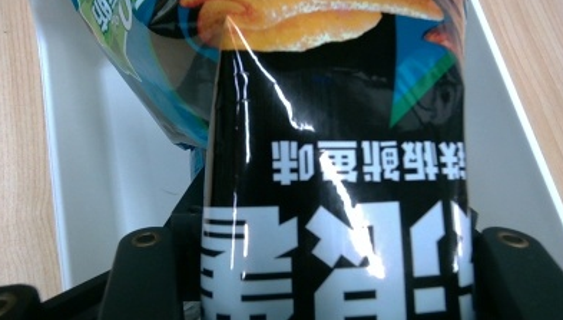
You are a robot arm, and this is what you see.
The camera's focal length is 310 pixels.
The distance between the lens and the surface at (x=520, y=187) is 14.4 centimetres.
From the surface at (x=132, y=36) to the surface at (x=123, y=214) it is 11.2 centimetres.
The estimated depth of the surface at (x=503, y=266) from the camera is 6.3 centimetres.
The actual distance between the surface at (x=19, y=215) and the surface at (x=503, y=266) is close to 19.5 centimetres.
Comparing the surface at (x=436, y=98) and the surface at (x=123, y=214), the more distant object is the surface at (x=123, y=214).
